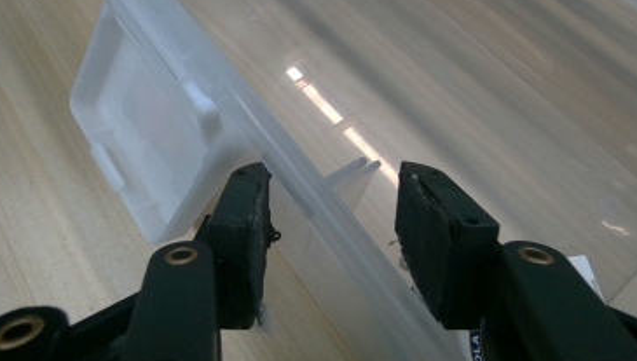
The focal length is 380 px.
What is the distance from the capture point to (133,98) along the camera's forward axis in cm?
11.7

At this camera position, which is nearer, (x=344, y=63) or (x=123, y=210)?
(x=123, y=210)

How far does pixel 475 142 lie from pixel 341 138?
0.241 ft

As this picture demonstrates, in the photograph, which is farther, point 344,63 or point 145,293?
point 344,63

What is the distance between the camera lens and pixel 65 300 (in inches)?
6.06

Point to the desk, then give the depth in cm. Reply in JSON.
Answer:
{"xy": [9, 136], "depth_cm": 17.9}

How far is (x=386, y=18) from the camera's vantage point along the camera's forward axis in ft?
0.793

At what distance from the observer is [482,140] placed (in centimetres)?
20.9

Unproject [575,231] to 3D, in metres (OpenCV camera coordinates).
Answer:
(0.126, 0.025, 0.192)

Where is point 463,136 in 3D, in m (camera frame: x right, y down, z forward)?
(0.078, -0.024, 0.209)

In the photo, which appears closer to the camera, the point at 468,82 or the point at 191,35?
the point at 191,35

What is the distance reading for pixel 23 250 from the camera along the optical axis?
159mm

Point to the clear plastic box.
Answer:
(493, 103)

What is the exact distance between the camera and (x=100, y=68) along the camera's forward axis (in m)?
0.121

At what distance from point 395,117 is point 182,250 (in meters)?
0.162

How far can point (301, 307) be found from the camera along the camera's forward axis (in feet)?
0.537

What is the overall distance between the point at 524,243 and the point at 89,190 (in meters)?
0.177

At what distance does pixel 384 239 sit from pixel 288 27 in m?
0.141

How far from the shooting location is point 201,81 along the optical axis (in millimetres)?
84
